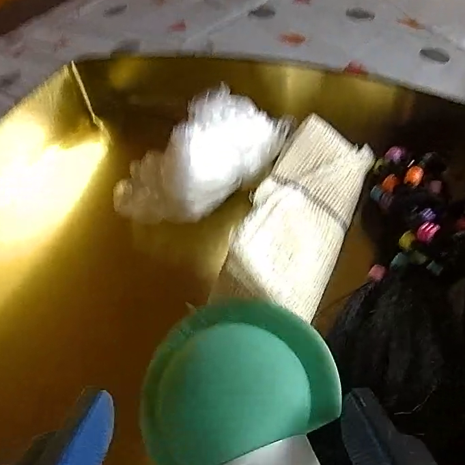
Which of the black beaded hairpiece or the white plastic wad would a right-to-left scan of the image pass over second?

the white plastic wad

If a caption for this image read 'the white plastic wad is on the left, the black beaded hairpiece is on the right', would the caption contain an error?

no

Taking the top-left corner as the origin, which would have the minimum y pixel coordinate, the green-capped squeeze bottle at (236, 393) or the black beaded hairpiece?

the black beaded hairpiece

